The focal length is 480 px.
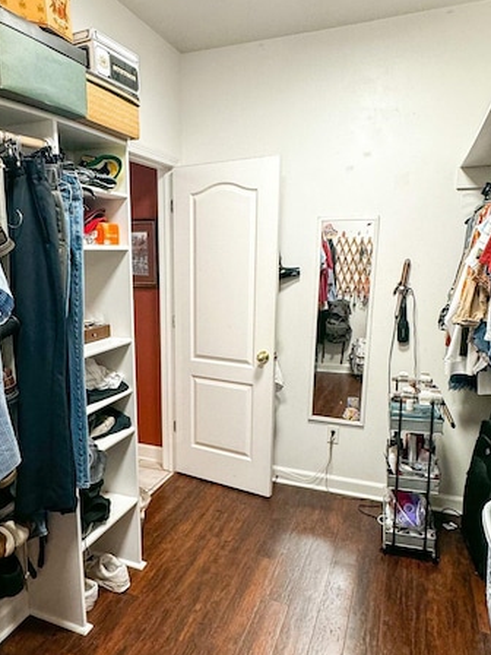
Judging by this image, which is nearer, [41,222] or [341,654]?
[41,222]

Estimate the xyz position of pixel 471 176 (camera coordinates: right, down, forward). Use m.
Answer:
(1.17, -0.78, 2.81)

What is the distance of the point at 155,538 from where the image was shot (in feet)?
8.29

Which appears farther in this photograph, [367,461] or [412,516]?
[367,461]

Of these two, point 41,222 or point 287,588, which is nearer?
point 41,222

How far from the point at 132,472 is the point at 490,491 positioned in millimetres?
1718

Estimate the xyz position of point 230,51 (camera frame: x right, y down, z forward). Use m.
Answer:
(-0.13, -1.66, 3.09)

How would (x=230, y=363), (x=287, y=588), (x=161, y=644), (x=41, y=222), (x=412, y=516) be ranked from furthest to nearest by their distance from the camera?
(x=230, y=363), (x=412, y=516), (x=287, y=588), (x=161, y=644), (x=41, y=222)

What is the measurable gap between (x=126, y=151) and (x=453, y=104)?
1812 mm

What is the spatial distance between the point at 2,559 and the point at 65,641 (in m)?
0.67

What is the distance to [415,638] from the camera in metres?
1.93

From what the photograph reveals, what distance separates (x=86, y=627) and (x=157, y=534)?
77 cm

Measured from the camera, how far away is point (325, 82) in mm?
2956

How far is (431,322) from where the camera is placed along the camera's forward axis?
9.68ft

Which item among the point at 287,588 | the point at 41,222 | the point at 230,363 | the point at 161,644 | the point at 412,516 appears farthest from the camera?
the point at 230,363

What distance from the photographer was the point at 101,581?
2.09 meters

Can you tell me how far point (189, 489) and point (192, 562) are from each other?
31.5 inches

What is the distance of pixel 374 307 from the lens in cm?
303

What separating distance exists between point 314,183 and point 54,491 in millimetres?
2339

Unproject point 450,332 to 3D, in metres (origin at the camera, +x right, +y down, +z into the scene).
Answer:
(1.06, 0.05, 2.70)

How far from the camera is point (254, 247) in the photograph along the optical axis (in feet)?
9.54

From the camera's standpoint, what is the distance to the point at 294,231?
3117 millimetres

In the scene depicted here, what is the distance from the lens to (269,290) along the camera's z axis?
2903 mm
